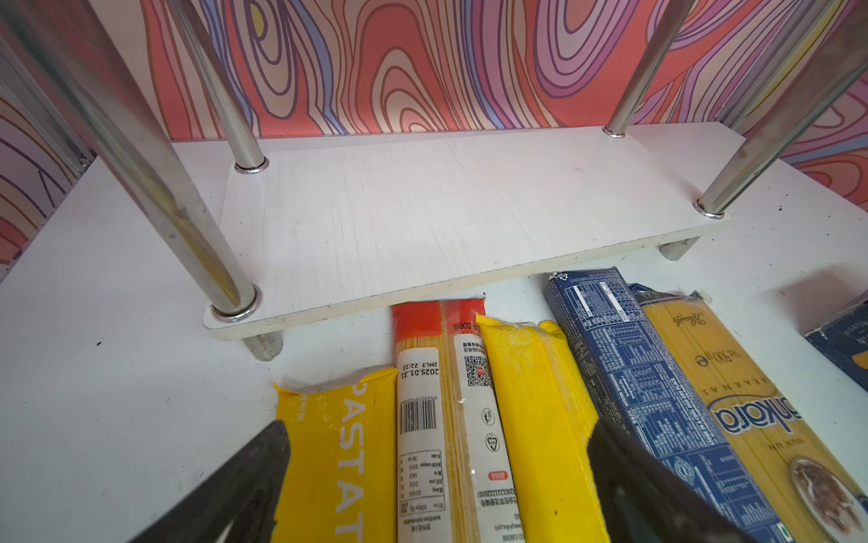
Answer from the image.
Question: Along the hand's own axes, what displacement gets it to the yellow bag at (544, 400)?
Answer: 3.2 inches right, 3.8 inches down and 3.8 inches forward

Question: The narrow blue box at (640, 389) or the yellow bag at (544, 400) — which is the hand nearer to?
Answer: the yellow bag

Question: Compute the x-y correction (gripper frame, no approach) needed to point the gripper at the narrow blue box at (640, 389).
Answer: 6.1 inches right and 3.7 inches down

